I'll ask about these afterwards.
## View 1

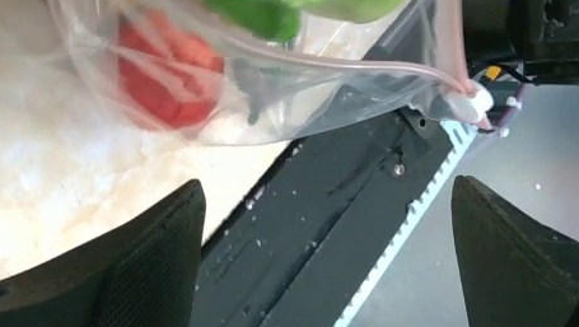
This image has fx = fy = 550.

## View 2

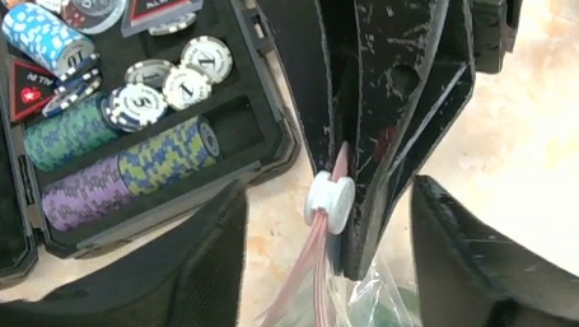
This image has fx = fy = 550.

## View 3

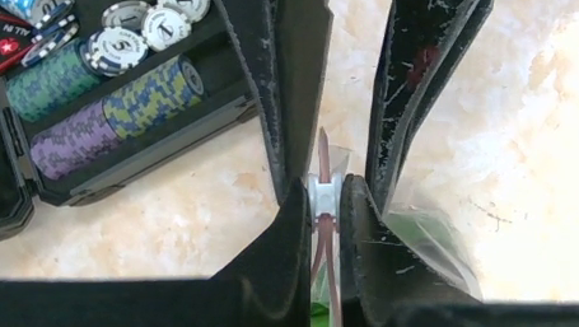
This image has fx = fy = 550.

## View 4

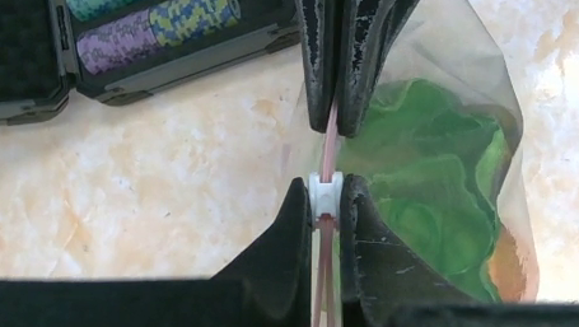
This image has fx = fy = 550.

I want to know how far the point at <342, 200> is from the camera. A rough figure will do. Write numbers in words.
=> Five inches
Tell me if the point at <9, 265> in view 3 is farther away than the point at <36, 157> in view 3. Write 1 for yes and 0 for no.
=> 1
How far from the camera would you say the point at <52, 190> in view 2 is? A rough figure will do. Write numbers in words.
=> Seventeen inches
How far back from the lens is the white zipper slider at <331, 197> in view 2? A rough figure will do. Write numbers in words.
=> Six inches
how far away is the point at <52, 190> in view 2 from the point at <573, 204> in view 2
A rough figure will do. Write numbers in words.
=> Fifteen inches
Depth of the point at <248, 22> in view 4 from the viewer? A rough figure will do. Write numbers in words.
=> Seventeen inches
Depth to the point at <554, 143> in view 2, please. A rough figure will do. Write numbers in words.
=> Fifteen inches
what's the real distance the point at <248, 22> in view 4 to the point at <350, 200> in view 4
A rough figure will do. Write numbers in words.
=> Thirteen inches
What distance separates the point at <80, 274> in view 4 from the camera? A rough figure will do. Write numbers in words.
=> Twenty inches
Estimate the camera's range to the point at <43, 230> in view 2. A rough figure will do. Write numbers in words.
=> Seventeen inches
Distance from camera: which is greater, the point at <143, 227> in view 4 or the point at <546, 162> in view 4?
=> The point at <143, 227> in view 4
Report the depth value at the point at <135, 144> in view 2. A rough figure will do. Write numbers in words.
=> Seventeen inches
